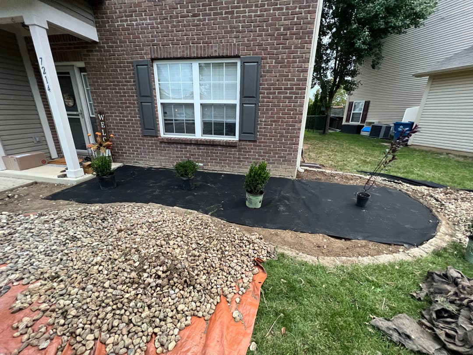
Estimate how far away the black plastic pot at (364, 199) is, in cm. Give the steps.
Edge pixels: (363, 191), (363, 207)
Physical size: about 25.4 cm
Apparent size = 207 - 191 = 16 px
Focal length: about 200 px
Distance from the camera = focal length * physical size / apparent size = 200 * 25.4 / 16 = 317.5 cm
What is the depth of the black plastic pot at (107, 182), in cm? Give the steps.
Edge pixels: (98, 183), (115, 180)
Physical size: about 31.7 cm
Apparent size = sqrt((115 - 98)^2 + (183 - 180)^2) = 17 px
Distance from the camera = focal length * physical size / apparent size = 200 * 31.7 / 17 = 372.9 cm
